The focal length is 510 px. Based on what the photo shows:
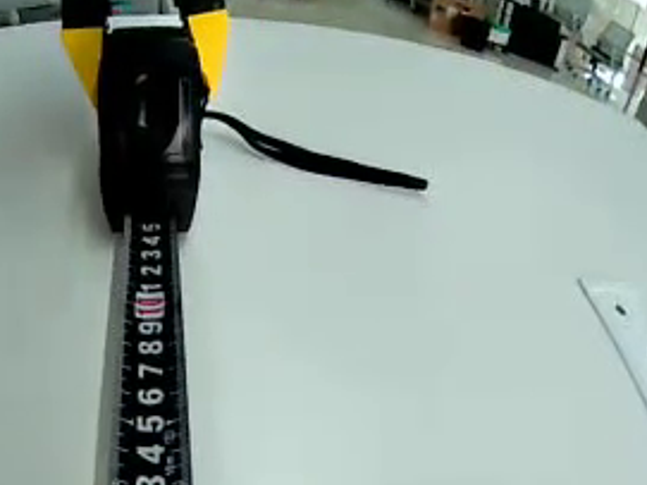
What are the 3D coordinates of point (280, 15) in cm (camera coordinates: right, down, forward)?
(-20.0, -164.6, 341.9)

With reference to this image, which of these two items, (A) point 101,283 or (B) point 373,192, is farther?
(B) point 373,192

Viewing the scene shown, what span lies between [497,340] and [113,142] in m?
0.193

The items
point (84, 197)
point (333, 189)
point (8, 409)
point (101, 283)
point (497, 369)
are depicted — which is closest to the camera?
point (8, 409)

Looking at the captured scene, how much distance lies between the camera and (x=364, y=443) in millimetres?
170

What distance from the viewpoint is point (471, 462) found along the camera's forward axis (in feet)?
0.577

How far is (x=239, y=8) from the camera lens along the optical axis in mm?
3421

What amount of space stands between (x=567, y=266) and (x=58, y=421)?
301mm

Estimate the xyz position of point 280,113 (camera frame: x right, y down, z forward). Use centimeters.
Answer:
(-2.7, -9.3, 35.9)

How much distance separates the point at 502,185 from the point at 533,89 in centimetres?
37.3

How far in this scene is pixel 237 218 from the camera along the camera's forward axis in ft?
0.822

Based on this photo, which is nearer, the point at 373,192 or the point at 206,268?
the point at 206,268

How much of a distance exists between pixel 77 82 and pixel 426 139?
27.3cm

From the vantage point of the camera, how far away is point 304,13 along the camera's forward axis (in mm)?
3601

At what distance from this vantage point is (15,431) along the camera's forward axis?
13.5 centimetres

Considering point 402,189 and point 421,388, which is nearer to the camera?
point 421,388

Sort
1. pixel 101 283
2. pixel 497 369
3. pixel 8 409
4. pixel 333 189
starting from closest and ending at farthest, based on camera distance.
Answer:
pixel 8 409 → pixel 101 283 → pixel 497 369 → pixel 333 189

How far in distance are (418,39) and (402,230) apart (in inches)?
153.26

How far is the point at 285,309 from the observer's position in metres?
0.210

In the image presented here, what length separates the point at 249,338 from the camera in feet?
0.634

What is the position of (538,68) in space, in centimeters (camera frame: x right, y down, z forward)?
(211.5, -166.0, 427.8)

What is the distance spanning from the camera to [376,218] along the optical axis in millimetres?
279

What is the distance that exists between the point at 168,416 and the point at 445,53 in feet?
2.069
